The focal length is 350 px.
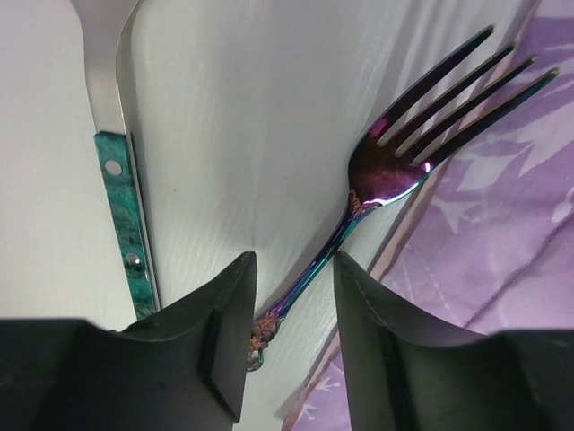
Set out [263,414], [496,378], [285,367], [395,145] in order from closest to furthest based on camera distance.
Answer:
[496,378], [395,145], [285,367], [263,414]

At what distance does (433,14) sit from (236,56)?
0.196 ft

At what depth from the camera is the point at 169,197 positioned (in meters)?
0.15

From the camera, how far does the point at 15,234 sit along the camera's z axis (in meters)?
0.18

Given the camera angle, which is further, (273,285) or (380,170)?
(273,285)

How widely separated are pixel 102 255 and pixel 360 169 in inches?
5.24

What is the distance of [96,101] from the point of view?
119 mm

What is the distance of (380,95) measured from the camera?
11.1 cm

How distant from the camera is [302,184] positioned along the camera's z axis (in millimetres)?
133

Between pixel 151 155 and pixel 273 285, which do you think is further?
pixel 273 285

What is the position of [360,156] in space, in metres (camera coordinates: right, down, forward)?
(0.024, -0.021, 0.123)

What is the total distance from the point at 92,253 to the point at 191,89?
0.10 meters

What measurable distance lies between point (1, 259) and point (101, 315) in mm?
61

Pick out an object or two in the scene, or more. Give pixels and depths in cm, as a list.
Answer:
- fork (377, 171): 12.5 cm
- teal handle (121, 206): 13.9 cm

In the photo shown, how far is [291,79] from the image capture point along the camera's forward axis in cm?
11.3

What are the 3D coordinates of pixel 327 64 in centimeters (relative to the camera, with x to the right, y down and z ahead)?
(1.1, -4.7, 10.9)

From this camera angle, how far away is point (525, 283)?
140 millimetres

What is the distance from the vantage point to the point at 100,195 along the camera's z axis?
0.15 meters
